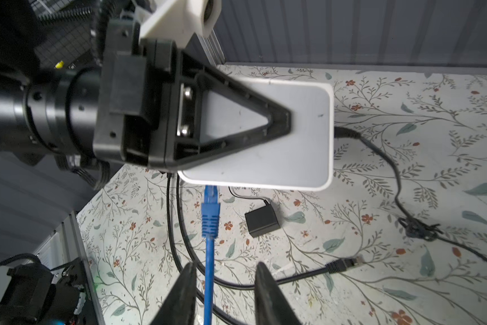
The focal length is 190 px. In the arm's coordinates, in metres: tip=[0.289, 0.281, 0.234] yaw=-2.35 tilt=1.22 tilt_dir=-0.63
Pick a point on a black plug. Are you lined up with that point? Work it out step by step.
Black plug: pixel (342, 264)
Going straight down, the gripper lands at: (290, 314)
Offset right in the picture ≈ 0.079 m
Offset up in the picture ≈ 0.045 m
Picture right, in the arm's axes = (cos(yaw), sin(yaw)) = (cos(-2.35), sin(-2.35)) = (-0.703, -0.711)
Picture up, in the arm's axes = (-sin(yaw), cos(yaw)) = (0.711, -0.703)
Move = offset right × picture right + offset up × picture up = 0.079 × (-0.703, -0.711) + 0.045 × (0.711, -0.703) = (-0.024, -0.088) m
Target = tip + move = (0.289, 0.281) + (-0.024, -0.088) = (0.265, 0.193) m
Distance to move = √((-0.024)² + (-0.088)²) = 0.091 m
Lined up (within 0.02 m)? 0.091 ≥ 0.02, so no
